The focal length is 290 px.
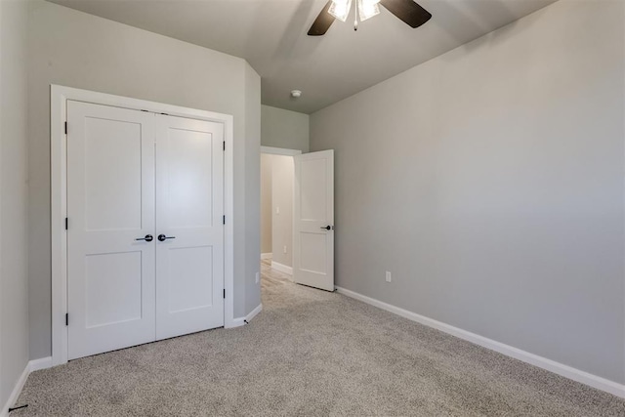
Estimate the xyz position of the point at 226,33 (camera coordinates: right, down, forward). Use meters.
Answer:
(-0.77, -1.56, 2.62)

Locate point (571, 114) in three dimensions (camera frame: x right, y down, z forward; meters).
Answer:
(1.88, -0.68, 2.13)

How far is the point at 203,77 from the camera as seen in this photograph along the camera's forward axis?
2.89 m

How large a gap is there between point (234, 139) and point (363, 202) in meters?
1.83

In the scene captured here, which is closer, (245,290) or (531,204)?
(531,204)

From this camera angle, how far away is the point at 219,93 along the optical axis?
9.75 feet

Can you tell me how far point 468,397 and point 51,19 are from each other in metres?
4.05

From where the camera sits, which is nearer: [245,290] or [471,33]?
[471,33]

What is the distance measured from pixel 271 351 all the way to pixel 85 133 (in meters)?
2.36

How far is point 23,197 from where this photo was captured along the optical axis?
2090 millimetres

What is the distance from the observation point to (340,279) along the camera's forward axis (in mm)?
4301

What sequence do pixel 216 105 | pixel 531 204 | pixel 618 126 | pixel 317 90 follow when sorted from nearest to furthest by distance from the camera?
pixel 618 126 < pixel 531 204 < pixel 216 105 < pixel 317 90

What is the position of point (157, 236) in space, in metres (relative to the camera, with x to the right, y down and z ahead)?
(-1.40, 0.26, 2.66)

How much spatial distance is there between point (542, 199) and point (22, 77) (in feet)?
12.9

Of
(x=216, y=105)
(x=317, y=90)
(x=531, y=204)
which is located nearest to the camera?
(x=531, y=204)

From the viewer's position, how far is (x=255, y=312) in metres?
3.32

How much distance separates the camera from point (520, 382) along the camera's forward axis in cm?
209

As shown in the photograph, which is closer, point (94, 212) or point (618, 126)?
point (618, 126)

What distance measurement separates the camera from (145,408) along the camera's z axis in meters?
1.79

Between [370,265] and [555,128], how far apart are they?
2338mm

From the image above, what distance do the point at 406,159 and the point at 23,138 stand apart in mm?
3365

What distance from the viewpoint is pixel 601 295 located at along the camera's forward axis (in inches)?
79.5

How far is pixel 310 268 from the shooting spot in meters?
4.56
